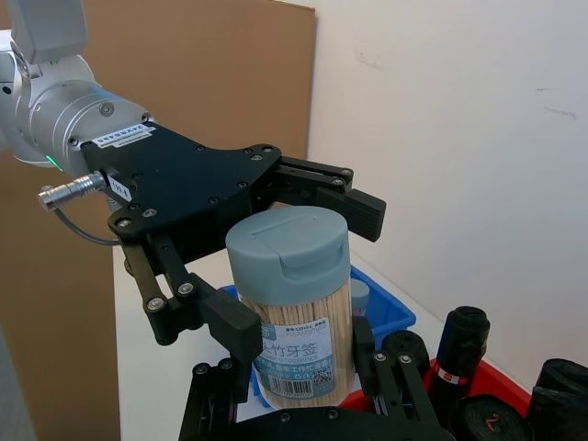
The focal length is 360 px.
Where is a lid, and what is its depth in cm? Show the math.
Location: (288, 253)
Edge pixels: (231, 265), (348, 246)
Size in the image = √((348 - 231)² + (265 - 246)²) = 119 px
Real size ≈ 4.3 cm
Distance = focal length × real size / size in the image = 360 × 4.3 / 119 = 13.0 cm
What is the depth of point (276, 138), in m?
0.888
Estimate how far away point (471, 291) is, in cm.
53.9
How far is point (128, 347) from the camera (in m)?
0.509
